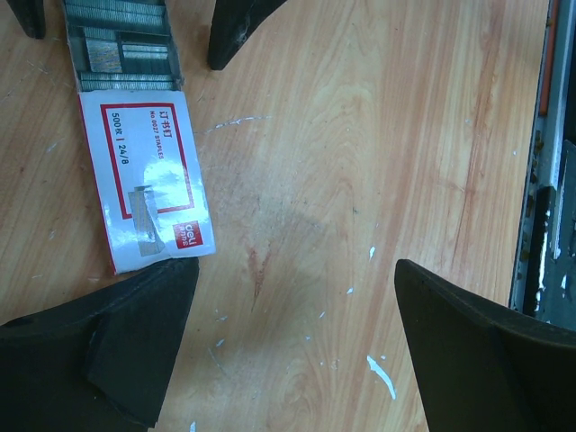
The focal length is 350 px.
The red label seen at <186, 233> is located 4.5 cm from the end effector's fingertips.
